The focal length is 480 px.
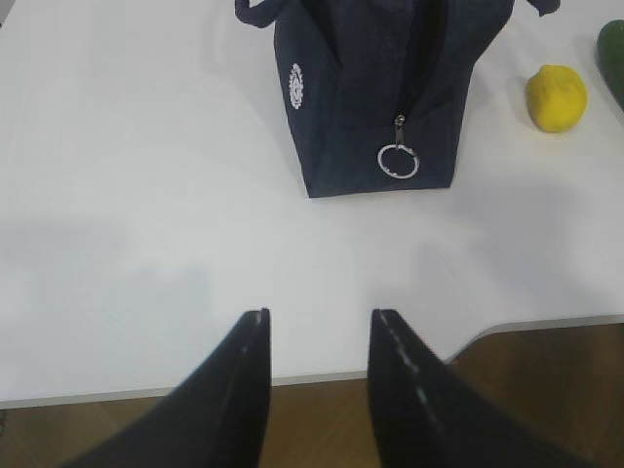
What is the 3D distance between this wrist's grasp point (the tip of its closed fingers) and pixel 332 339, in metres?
0.23

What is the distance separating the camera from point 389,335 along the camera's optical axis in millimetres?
101

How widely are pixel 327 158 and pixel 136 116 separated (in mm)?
211

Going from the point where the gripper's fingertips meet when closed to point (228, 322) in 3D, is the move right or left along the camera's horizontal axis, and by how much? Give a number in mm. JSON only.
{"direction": "left", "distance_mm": 63}

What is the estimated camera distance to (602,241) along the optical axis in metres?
0.38

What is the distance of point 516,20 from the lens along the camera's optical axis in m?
0.54

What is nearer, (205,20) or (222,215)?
(222,215)

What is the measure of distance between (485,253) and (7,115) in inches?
18.07

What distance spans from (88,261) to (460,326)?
0.28 m

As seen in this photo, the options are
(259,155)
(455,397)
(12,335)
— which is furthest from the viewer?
(259,155)

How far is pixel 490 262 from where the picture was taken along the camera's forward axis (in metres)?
0.37

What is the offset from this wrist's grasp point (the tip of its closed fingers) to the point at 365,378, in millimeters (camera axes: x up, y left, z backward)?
(-77, -34, -216)

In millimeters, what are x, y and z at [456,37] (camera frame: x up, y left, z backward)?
(108, -87, -289)

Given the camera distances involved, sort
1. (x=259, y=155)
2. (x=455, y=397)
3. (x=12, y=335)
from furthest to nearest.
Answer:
1. (x=259, y=155)
2. (x=12, y=335)
3. (x=455, y=397)

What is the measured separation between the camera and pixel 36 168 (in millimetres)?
431

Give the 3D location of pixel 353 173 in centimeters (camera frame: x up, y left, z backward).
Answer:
(3.6, -3.3, -37.9)

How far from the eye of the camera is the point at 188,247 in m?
0.38

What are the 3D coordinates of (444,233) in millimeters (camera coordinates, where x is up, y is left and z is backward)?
(-13, -106, -387)

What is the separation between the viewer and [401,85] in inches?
12.55

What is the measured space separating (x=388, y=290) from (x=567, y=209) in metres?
0.17

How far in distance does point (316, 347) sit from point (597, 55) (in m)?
0.43

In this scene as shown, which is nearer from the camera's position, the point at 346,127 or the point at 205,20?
the point at 346,127

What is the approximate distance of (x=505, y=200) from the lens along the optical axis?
1.328 feet

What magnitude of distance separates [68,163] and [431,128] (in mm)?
317

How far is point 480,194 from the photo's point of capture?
40.9 centimetres

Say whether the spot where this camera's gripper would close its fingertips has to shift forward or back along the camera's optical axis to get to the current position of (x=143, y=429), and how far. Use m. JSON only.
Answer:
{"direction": "back", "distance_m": 0.051}

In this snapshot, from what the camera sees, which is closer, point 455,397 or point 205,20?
point 455,397
